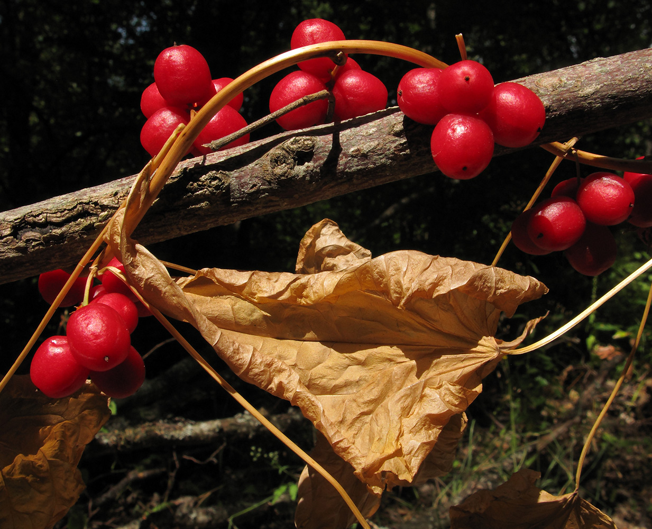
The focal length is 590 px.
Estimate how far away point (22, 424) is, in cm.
11.6
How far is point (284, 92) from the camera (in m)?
0.116
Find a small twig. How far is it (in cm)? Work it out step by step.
Location: (271, 119)
Opposite edges: (202, 146), (330, 92)
Apparent size = sqrt((330 - 202)**2 + (146 - 92)**2) = 139 px
Physical size ~ 2.6 cm
Distance from the camera = focal length * physical size / apparent size = 590 * 2.6 / 139 = 11.0 cm
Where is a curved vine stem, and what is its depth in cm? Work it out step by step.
Location: (255, 79)
Opposite edges: (127, 227), (411, 47)
Apparent size = sqrt((411 - 127)**2 + (227 - 47)**2) = 336 px
Physical size ~ 5.6 cm
Distance from the camera = focal length * physical size / apparent size = 590 * 5.6 / 336 = 9.8 cm
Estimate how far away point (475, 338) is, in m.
0.112
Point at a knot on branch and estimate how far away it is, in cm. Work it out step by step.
Location: (291, 155)
Opposite edges: (270, 170), (314, 138)
Apparent size = sqrt((314 - 270)**2 + (170 - 138)**2) = 54 px
Physical size ~ 1.0 cm
Distance from the camera = focal length * physical size / apparent size = 590 * 1.0 / 54 = 10.9 cm
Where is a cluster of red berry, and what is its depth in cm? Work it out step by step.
Location: (469, 114)
Opposite edges: (397, 94), (538, 134)
Apparent size = sqrt((538 - 397)**2 + (134 - 94)**2) = 147 px
Physical size ~ 2.5 cm
Distance from the camera = focal length * physical size / apparent size = 590 * 2.5 / 147 = 10.0 cm
